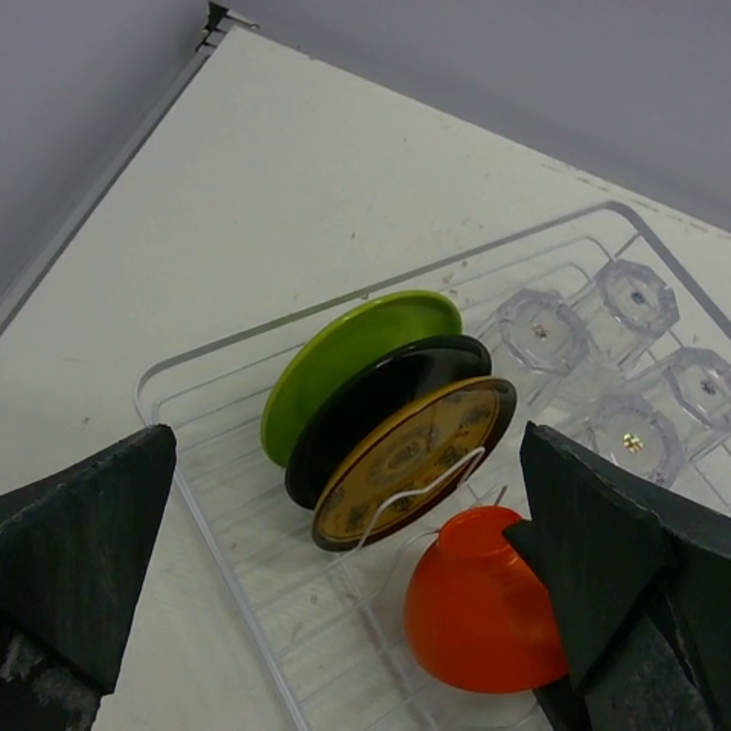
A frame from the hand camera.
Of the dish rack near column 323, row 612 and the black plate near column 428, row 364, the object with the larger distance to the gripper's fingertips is the dish rack.
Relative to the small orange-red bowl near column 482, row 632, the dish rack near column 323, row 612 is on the left in the image.
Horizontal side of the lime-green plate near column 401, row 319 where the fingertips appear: left
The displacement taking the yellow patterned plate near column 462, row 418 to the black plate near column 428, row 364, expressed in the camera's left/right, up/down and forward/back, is 0.022 m left, 0.031 m up and 0.030 m back.
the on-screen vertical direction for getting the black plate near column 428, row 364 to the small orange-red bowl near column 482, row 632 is down
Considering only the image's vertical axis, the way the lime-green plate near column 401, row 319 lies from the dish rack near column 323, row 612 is up.
